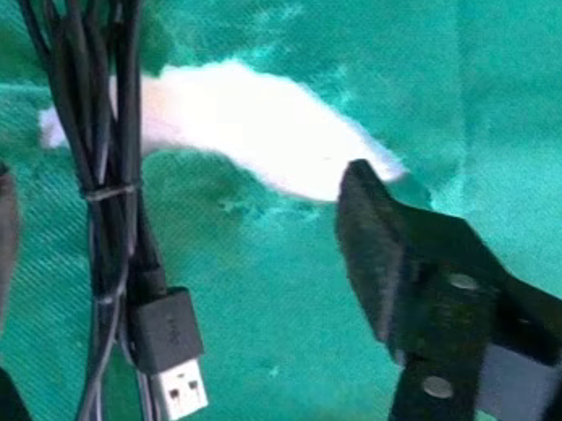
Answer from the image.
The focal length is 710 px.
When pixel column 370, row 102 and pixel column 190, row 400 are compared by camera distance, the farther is pixel column 370, row 102.
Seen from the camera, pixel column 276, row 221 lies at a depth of 0.205 meters.
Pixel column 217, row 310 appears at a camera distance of 0.200 meters.
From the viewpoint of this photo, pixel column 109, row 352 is 0.182 meters away.
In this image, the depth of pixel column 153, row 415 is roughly 0.193 meters.
